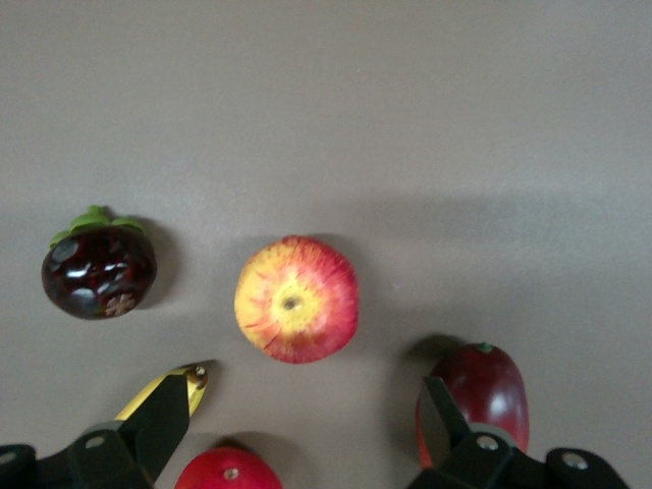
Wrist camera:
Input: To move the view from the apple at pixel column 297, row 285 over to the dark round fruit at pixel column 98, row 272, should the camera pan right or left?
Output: Left
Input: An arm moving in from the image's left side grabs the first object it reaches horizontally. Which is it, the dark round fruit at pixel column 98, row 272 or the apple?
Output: The dark round fruit
